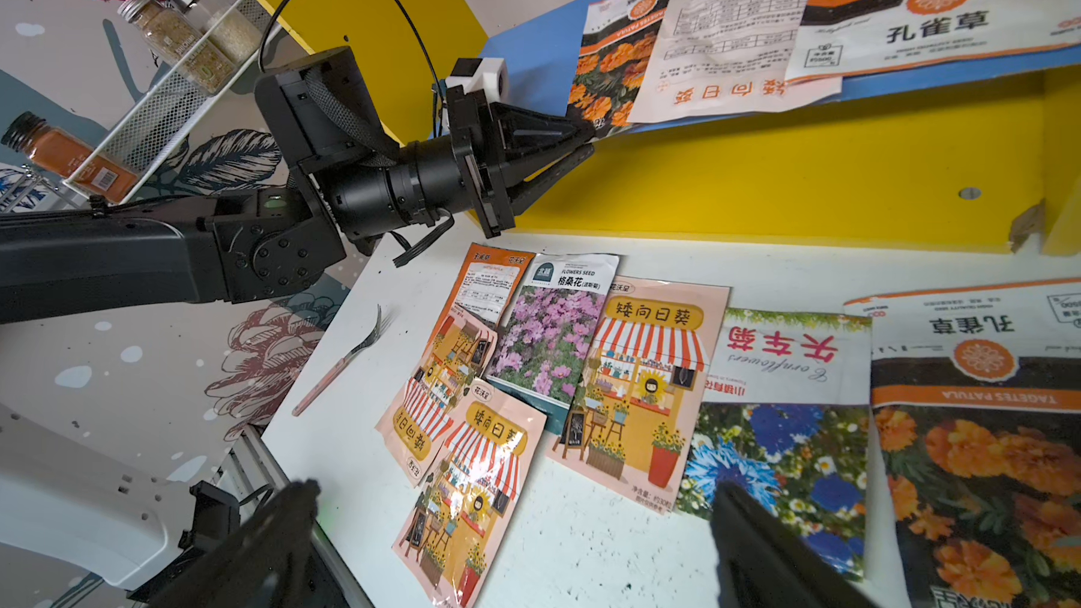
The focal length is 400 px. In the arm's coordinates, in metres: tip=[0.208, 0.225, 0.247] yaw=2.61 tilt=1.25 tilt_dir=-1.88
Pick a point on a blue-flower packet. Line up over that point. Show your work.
Blue-flower packet: at (782, 463)
Going straight down, the gripper lands at: (720, 594)
Error right in the image: about 0.058 m
Error up in the image: about 0.061 m
Image right, in the arm's axes = (cos(yaw), sin(yaw)) = (cos(2.61), sin(2.61)) = (-0.862, 0.507)
Image up, in the arm's axes = (-sin(yaw), cos(yaw)) = (-0.507, -0.862)
Move = error right * image right + error up * image up = 0.058 * (-0.862, 0.507) + 0.061 * (-0.507, -0.862) = (-0.081, -0.023) m
New position = tip + move = (0.208, 0.225) + (-0.081, -0.023) = (0.127, 0.202) m
Length of the move = sqrt((-0.081)^2 + (-0.023)^2) = 0.084 m
Lined up already (within 0.02 m)? 0.084 >= 0.02, so no
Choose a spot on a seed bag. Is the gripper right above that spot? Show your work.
Seed bag: at (608, 63)
Going straight down, the gripper lands at: (720, 594)
Error right in the image: about 0.044 m (as if seen from straight overhead; perspective puts the point's pixel left of the landing spot)
Error up in the image: about 0.320 m
Image right, in the arm's axes = (cos(yaw), sin(yaw)) = (cos(2.61), sin(2.61)) = (-0.862, 0.507)
Image up, in the arm's axes = (-sin(yaw), cos(yaw)) = (-0.507, -0.862)
Move = error right * image right + error up * image up = 0.044 * (-0.862, 0.507) + 0.320 * (-0.507, -0.862) = (-0.200, -0.254) m
New position = tip + move = (0.208, 0.225) + (-0.200, -0.254) = (0.008, -0.029) m
Length of the move = sqrt((-0.200)^2 + (-0.254)^2) = 0.323 m
Lined up (within 0.02 m)? 0.323 >= 0.02, so no
